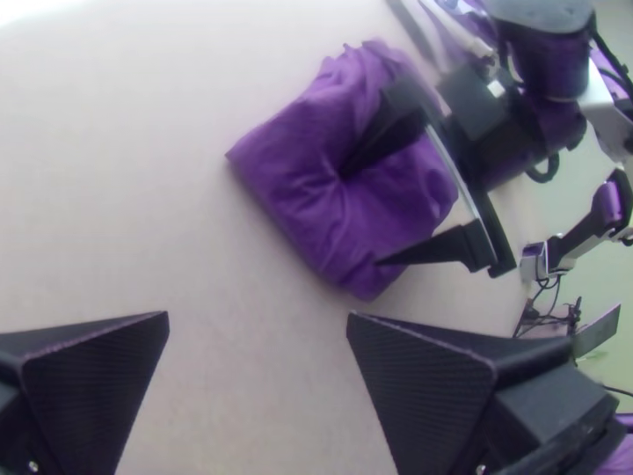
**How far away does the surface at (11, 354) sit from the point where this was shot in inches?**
roughly 1.2 inches

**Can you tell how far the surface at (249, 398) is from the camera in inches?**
roughly 8.5 inches

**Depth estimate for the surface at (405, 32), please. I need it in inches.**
roughly 18.1 inches

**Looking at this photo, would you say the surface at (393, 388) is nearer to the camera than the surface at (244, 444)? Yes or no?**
yes

